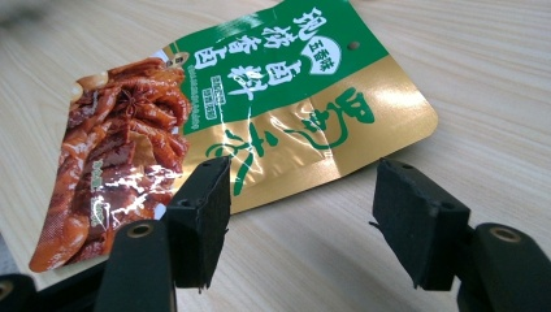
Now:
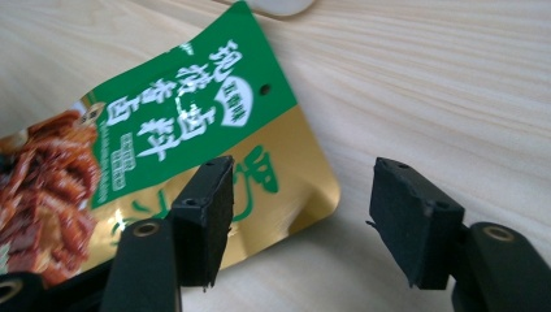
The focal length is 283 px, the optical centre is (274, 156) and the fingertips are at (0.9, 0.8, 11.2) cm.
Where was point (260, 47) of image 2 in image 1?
[346, 13]
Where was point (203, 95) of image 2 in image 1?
[288, 51]
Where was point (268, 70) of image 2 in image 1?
[356, 31]
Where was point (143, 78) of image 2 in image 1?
[226, 34]
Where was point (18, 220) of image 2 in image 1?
[110, 141]
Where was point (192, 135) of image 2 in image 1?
[280, 82]
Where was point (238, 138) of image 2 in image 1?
[328, 83]
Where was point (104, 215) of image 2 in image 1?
[198, 139]
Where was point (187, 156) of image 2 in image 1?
[276, 98]
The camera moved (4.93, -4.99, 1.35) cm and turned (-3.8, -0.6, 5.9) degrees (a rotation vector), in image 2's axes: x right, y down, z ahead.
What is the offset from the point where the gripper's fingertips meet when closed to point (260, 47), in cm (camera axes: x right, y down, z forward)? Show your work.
Same point in image 1: (346, 13)
Lens distortion: small
With the camera's turn undone = (346, 13) rotated by (3.8, 0.6, -5.9) degrees = (335, -19)
Parallax in x = 335 - 260 = 75 px
Pixels from centre = 335 - 274 = 61 px
Depth = (focal length * move right - pixels from centre * move ahead) / parallax = (283 * 4.93 - 61 * 1.35) / 75 = (1395.19 - 82.35) / 75 = 1312.84 / 75 = 17.5 cm
Right of the camera = (x - centre x) * depth / focal length = (260 - 274) * 17.5 / 283 = -0.9 cm
Down from the camera = (y - centre y) * depth / focal length = (47 - 156) * 17.5 / 283 = -6.7 cm
Offset = (right, down, depth) - fingertips = (-0.9, -6.7, 17.5) - (0.9, 0.8, 11.2) = (-1.8, -7.5, 6.3) cm
Between the fingers? no
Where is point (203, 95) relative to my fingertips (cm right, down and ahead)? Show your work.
Same point in image 1: (288, 51)
Lens distortion: small
With the camera's turn undone = (288, 51) rotated by (3.8, 0.6, -5.9) degrees = (279, 28)
Parallax in x = 279 - 203 = 76 px
Pixels from centre = 279 - 274 = 5 px
Depth = (focal length * move right - pixels from centre * move ahead) / parallax = (283 * 4.93 - 5 * 1.35) / 76 = (1395.19 - 6.75) / 76 = 1388.44 / 76 = 18.3 cm
Right of the camera = (x - centre x) * depth / focal length = (203 - 274) * 18.3 / 283 = -4.6 cm
Down from the camera = (y - centre y) * depth / focal length = (95 - 156) * 18.3 / 283 = -3.9 cm
Offset = (right, down, depth) - fingertips = (-4.6, -3.9, 18.3) - (0.9, 0.8, 11.2) = (-5.5, -4.7, 7.1) cm
Between the fingers? no
